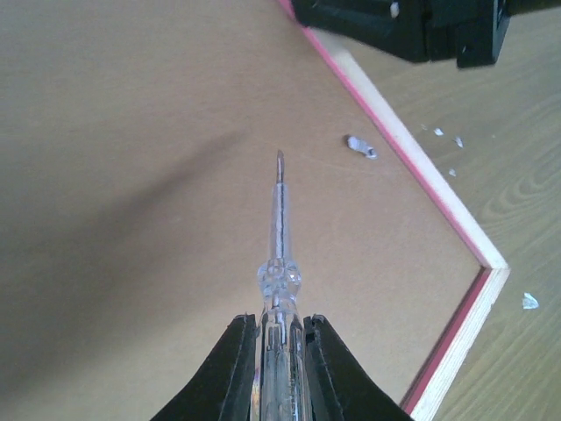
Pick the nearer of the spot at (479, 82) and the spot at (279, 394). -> The spot at (279, 394) is nearer the lens.
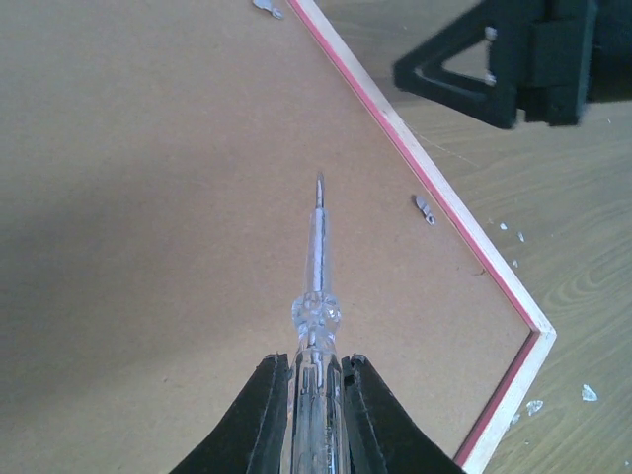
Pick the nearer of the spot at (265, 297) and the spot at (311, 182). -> The spot at (265, 297) is nearer the lens.
